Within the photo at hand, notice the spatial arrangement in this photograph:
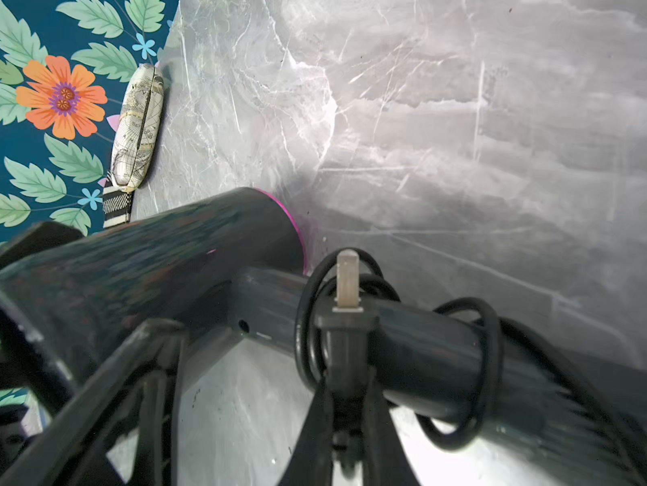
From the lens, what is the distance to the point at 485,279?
111 millimetres

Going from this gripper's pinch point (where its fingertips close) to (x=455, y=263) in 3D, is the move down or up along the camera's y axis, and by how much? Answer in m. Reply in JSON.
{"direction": "up", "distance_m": 0.040}

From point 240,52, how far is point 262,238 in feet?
0.643

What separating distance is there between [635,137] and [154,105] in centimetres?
43.3

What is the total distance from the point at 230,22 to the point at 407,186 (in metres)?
0.263

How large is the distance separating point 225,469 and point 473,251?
200mm

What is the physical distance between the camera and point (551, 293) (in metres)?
0.097

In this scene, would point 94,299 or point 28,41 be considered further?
point 28,41

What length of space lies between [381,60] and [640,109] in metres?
0.119

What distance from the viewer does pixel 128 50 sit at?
1.447ft

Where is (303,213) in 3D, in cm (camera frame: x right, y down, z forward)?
(-1.2, -1.8, 17.7)

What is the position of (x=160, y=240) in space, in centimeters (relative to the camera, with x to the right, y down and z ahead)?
(-7.5, -0.1, 13.1)

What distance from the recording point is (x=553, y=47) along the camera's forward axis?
4.21 inches

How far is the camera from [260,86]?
0.751ft

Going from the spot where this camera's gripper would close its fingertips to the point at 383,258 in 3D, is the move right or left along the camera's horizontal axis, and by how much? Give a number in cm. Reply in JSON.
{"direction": "right", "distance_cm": 2.5}

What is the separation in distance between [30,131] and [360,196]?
0.517 metres

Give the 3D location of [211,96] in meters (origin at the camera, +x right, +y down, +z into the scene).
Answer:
(-0.111, -0.138, 0.278)

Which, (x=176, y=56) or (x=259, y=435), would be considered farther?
(x=176, y=56)

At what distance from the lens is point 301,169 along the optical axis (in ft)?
0.603

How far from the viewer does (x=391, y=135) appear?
0.482 ft

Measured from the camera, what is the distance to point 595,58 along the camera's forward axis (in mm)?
98

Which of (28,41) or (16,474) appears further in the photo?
(28,41)

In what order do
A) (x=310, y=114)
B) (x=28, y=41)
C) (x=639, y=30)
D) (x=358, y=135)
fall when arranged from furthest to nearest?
(x=28, y=41)
(x=310, y=114)
(x=358, y=135)
(x=639, y=30)

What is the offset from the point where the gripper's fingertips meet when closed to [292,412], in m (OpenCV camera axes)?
(-0.024, 0.042, 0.064)

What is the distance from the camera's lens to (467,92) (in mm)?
126

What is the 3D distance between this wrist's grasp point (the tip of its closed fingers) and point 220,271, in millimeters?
77

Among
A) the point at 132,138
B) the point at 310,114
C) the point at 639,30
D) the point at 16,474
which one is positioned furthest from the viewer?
the point at 132,138
